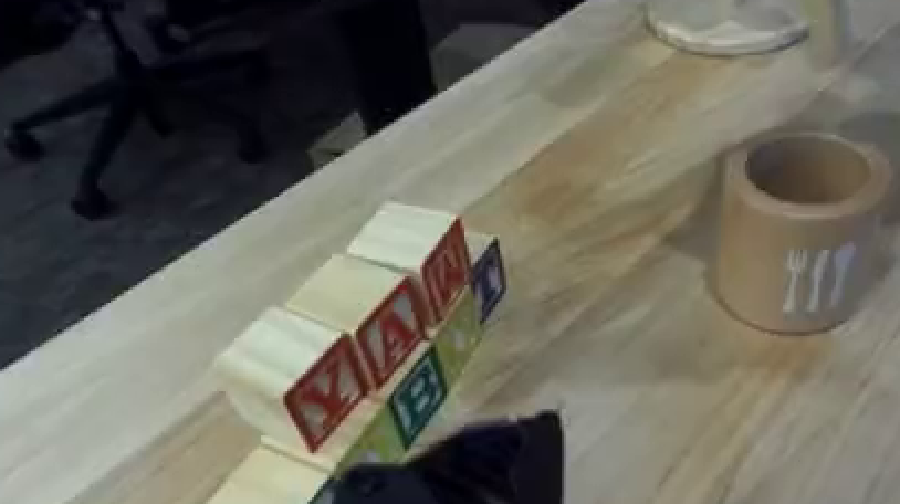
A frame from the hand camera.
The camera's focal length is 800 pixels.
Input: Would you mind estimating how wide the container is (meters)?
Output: 0.062
